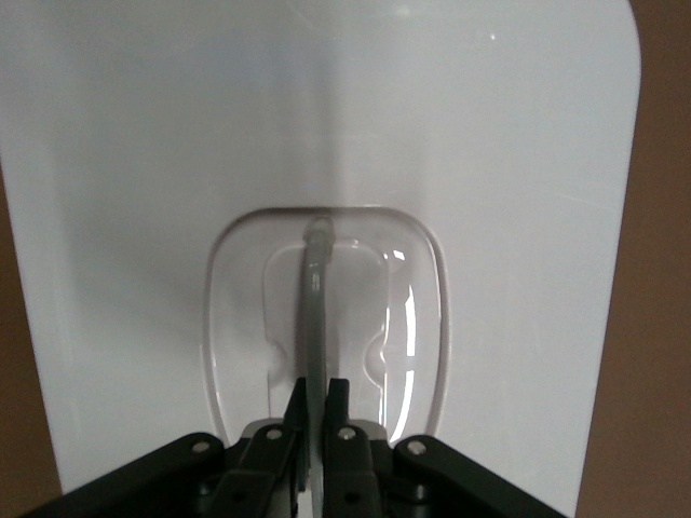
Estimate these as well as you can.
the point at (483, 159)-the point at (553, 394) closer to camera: point at (483, 159)
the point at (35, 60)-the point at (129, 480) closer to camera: point at (129, 480)
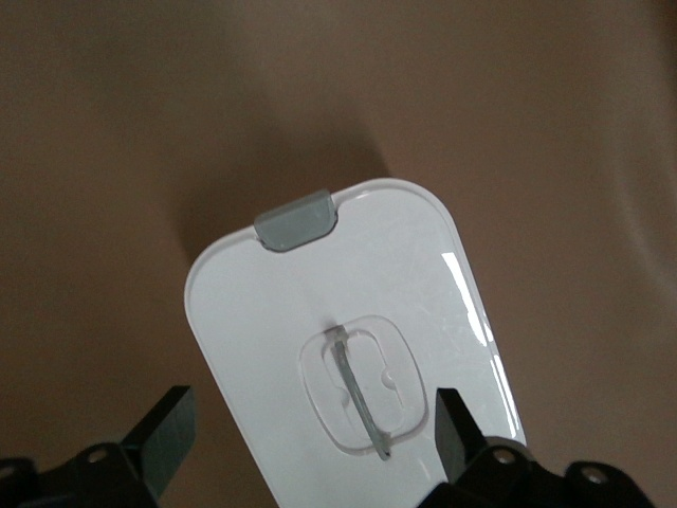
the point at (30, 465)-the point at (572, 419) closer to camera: point at (30, 465)
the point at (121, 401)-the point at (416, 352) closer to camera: point at (416, 352)
